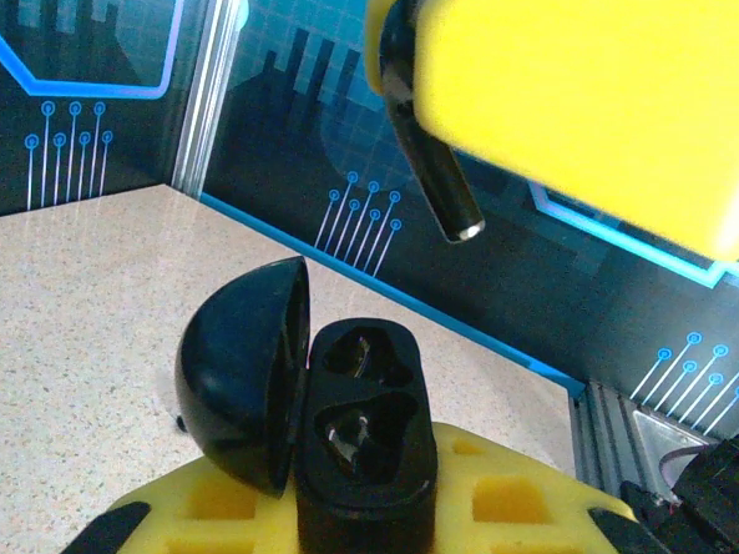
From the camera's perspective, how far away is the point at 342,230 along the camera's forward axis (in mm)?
788

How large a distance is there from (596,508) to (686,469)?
432 millimetres

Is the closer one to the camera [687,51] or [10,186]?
[687,51]

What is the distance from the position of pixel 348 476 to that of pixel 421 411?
1.7 centimetres

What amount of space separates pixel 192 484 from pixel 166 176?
2.687 feet

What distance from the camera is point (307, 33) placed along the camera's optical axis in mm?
709

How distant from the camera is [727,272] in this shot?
2.074 feet

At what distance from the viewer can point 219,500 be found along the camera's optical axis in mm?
68

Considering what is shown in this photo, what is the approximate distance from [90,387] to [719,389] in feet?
2.53

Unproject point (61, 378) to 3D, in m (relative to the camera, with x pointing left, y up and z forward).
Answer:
(0.251, -0.083, 0.387)

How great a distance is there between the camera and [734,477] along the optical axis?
14.75 inches

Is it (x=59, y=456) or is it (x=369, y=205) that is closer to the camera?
(x=59, y=456)

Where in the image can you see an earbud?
(429,164)

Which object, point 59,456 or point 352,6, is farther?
point 352,6

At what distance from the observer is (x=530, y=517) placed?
0.219 feet

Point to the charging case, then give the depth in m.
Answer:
(368, 451), 0.073 m

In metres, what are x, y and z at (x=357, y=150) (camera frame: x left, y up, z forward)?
(0.019, 0.193, 0.741)

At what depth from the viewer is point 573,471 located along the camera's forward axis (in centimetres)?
52.3

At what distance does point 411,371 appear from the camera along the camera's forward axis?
0.281 ft
